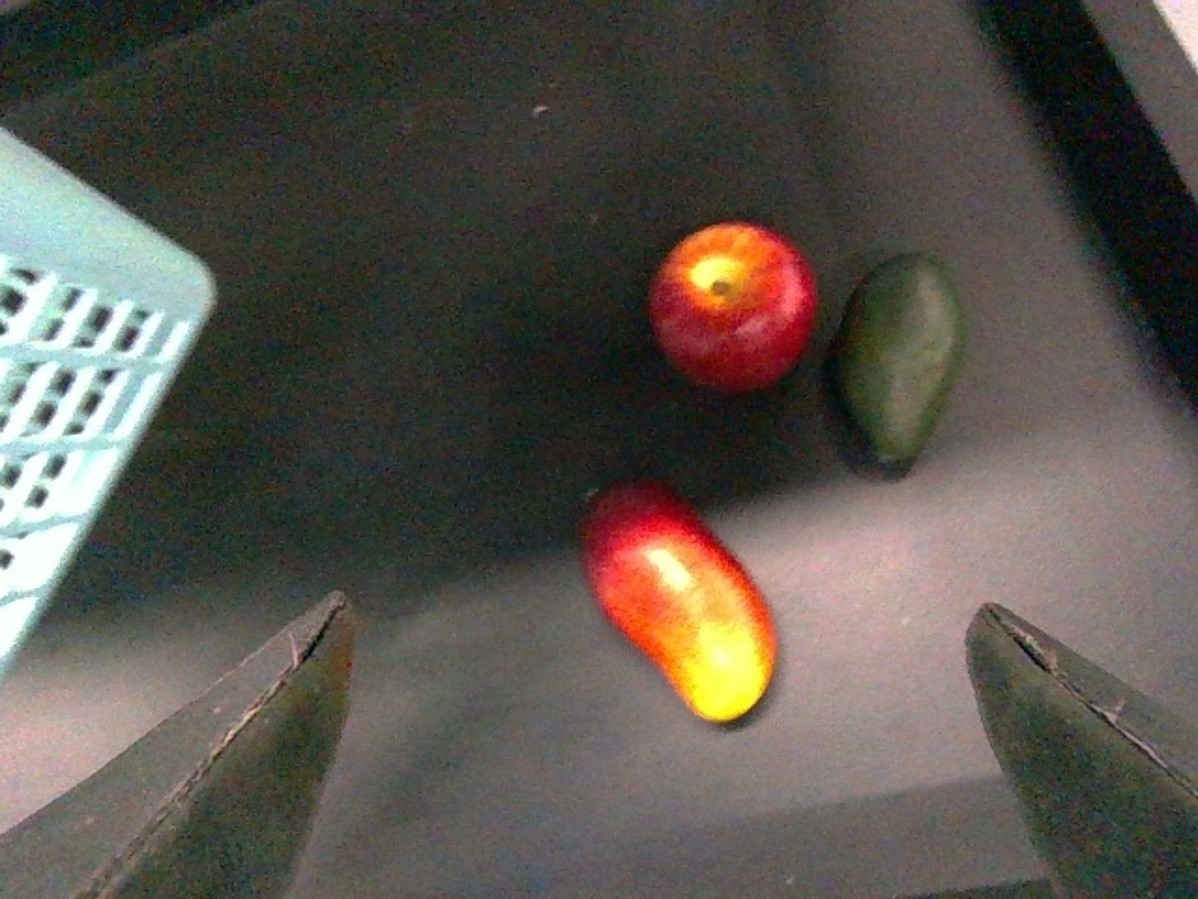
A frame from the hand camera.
Q: Would moving the dark green fruit at (x=899, y=354) rightward in the camera view bring it horizontally closer to the long fruit at (x=680, y=598)?
A: no
Q: Sweeping a vertical line from the image's left edge toward its right, would it reach the dark green fruit at (x=899, y=354) before the long fruit at (x=680, y=598)?
A: no
